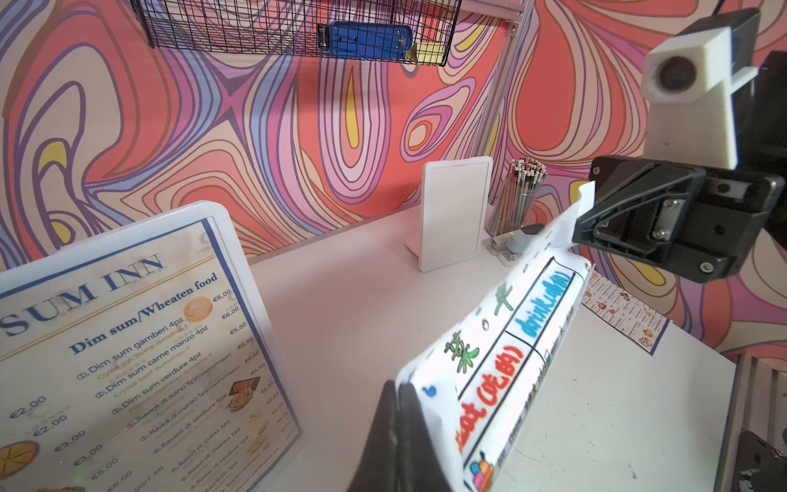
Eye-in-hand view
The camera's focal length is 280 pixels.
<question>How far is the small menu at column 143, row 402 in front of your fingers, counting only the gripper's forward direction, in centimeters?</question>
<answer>About 6.1 cm</answer>
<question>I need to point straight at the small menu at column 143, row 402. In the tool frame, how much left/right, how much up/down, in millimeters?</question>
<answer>175 mm to the left; 91 mm down</answer>
